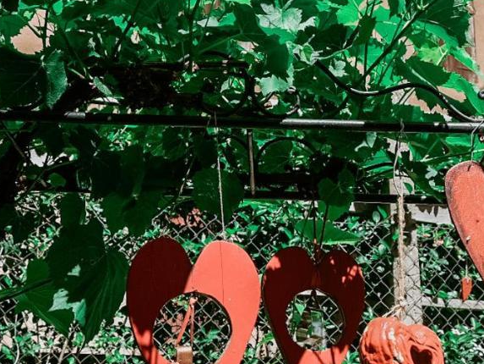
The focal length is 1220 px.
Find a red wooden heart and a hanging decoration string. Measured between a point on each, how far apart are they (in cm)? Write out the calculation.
Red wooden heart: at (182, 278), depth ≈ 210.2 cm
Hanging decoration string: at (399, 229), depth ≈ 225.2 cm
Gap in the image plane ≈ 40.1 cm
Depth gap = 225.2 - 210.2 = 15.0 cm
Total distance = sqrt(gap in the image plane^2 + depth gap^2) = sqrt(40.1^2 + 15.0^2) = 42.8 cm
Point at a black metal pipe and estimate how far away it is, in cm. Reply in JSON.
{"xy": [305, 126], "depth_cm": 216.6}
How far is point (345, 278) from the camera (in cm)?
227.1
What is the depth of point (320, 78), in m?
2.262
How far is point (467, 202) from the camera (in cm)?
212.9
